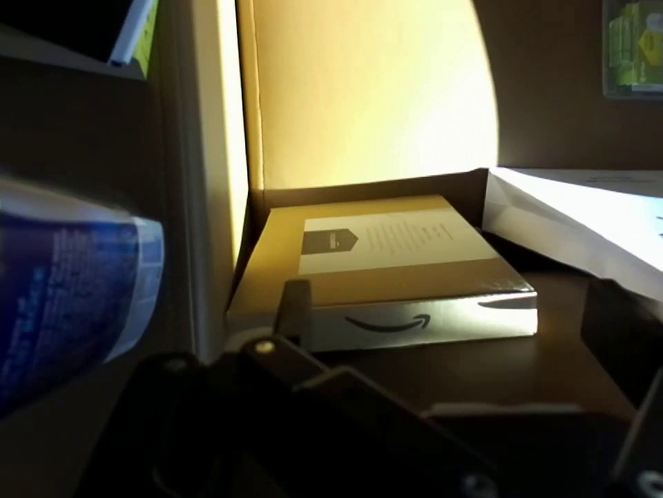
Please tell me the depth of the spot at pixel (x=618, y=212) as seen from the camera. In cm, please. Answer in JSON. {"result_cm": 37.3}
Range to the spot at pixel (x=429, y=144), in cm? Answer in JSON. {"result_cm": 46.8}
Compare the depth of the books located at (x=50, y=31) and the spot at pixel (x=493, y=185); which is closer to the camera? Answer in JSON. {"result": "books located at (x=50, y=31)"}
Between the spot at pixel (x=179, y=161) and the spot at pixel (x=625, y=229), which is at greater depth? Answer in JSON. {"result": "spot at pixel (x=625, y=229)"}
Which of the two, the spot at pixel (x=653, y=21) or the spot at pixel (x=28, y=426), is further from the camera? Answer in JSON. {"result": "spot at pixel (x=653, y=21)"}
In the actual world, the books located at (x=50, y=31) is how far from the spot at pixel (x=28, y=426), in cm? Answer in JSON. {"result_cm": 15.4}
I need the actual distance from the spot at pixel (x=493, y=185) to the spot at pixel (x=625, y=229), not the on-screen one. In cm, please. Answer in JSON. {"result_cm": 14.1}
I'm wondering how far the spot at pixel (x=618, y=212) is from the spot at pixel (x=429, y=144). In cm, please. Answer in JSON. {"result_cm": 17.2}
